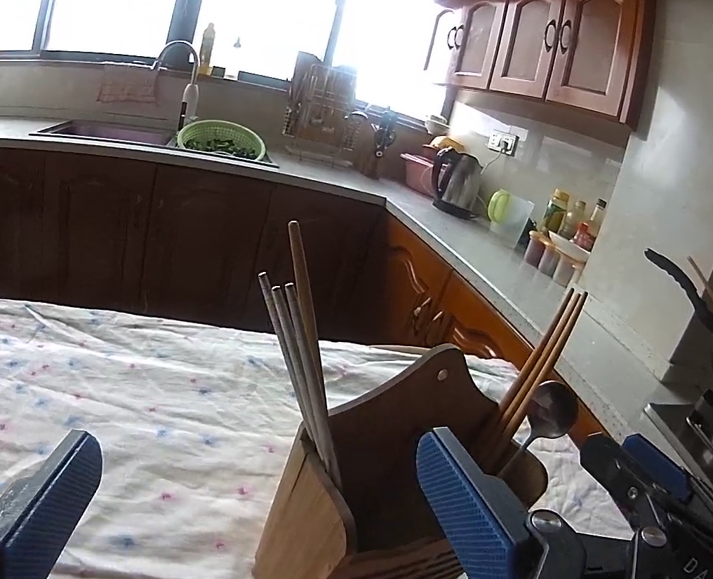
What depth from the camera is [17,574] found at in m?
0.046

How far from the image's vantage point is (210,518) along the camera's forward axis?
0.876ft

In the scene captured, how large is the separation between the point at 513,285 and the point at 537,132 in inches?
34.96

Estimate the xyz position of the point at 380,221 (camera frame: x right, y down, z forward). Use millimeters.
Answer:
(79, -217, 1381)

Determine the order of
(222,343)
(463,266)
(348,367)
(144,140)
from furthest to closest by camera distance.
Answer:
(144,140) > (463,266) > (348,367) > (222,343)

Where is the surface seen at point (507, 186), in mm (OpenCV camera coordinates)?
(619, -408, 1644)

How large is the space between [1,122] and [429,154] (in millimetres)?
1696

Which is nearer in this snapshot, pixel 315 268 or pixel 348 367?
pixel 348 367

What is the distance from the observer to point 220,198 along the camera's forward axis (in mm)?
1217

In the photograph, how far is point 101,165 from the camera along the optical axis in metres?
1.053

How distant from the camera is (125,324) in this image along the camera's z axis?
0.426m

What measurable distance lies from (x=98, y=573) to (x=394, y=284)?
3.631 feet

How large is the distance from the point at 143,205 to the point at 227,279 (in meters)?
0.361

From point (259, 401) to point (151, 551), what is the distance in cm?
19.3

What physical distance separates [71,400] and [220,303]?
1.087 metres

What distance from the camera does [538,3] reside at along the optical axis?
3.539ft

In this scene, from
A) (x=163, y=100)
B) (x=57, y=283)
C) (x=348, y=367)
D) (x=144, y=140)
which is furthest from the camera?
(x=163, y=100)

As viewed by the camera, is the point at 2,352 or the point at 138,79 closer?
the point at 2,352

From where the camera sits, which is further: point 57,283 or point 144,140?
point 144,140

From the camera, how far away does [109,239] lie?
3.810 feet

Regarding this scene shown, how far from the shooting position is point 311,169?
1427 millimetres

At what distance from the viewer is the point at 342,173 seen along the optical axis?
1.541 m

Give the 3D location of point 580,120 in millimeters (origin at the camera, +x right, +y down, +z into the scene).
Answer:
(694, -493, 1101)
